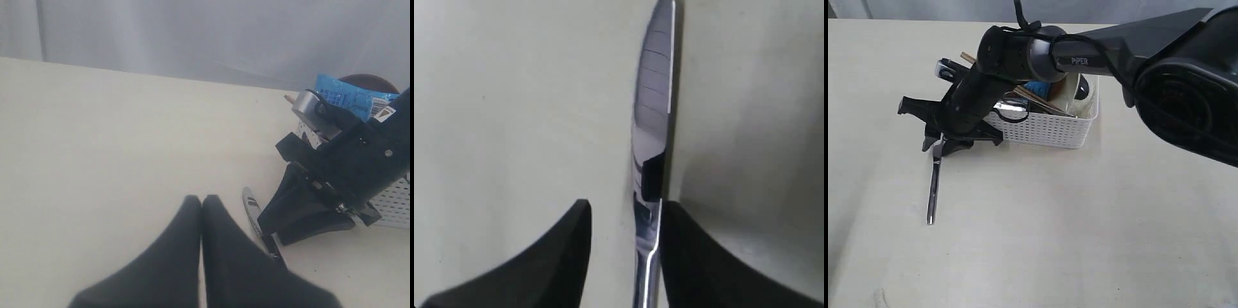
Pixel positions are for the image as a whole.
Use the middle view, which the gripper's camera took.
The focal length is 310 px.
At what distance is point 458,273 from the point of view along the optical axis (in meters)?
0.268

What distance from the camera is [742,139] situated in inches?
4.00

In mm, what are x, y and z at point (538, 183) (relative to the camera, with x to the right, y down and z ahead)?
(-43, 23, 171)

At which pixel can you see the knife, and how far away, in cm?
[652, 128], 11.6 cm

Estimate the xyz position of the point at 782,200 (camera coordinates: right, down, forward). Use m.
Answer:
(0.051, 0.018, 0.099)

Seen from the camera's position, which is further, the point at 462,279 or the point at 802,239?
the point at 462,279

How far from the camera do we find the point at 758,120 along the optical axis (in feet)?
0.320

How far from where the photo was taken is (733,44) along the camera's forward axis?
0.096 meters

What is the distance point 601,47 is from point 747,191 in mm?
75

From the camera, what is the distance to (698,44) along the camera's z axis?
10.2 cm

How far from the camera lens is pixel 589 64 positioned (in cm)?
13.0

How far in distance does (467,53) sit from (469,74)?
12mm

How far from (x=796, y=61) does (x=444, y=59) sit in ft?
0.622

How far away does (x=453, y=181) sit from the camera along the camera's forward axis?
229 mm

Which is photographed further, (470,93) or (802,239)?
(470,93)

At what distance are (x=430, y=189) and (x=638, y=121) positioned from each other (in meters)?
0.216

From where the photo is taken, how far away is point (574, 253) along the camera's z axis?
0.088 m

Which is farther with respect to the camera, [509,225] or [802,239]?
[509,225]
